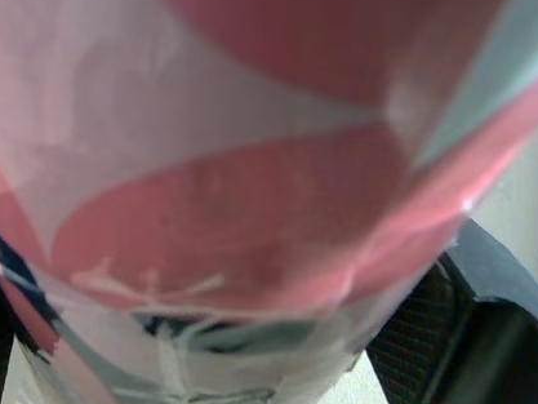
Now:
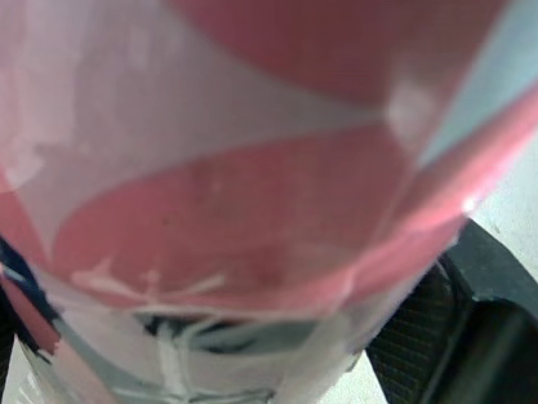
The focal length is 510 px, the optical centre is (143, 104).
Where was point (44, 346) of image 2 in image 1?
on the gripper
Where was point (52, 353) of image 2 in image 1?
on the gripper
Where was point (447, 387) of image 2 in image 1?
on the gripper
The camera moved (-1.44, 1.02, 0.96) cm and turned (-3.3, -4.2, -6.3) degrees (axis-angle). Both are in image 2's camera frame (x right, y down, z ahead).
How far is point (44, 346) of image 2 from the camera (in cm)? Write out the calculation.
Same point in image 1: it moves with the camera, so can't triangulate
Depth: about 6.7 cm
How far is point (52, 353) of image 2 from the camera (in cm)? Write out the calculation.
Same point in image 1: it moves with the camera, so can't triangulate
Depth: about 6.6 cm
